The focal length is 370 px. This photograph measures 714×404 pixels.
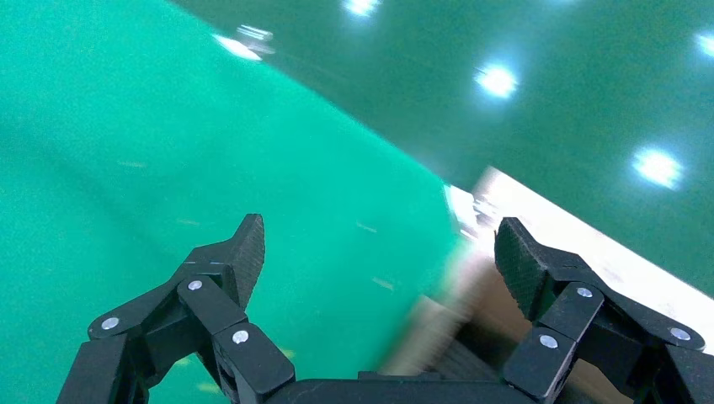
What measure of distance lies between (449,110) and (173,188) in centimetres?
40.4

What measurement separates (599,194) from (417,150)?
24.2cm

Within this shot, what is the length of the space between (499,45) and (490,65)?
0.126 ft

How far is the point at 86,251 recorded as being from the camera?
1.613 feet

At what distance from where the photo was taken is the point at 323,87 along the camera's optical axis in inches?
21.58

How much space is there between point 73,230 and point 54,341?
145 millimetres

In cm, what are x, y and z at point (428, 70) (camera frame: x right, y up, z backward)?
(10.2, 20.2, -54.5)

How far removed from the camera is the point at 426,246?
462 millimetres

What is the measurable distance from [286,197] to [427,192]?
188mm

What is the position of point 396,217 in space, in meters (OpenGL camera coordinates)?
(0.049, -0.015, -0.476)

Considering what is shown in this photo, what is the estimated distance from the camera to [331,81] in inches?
21.61

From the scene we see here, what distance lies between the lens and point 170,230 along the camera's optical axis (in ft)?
1.617

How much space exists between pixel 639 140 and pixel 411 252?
34.8 centimetres

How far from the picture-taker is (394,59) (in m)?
0.555

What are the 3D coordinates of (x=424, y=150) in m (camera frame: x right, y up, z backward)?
(0.090, 0.077, -0.506)

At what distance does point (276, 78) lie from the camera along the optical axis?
21.85 inches

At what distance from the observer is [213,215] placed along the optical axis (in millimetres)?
495

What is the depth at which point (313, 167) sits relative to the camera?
1.661 ft
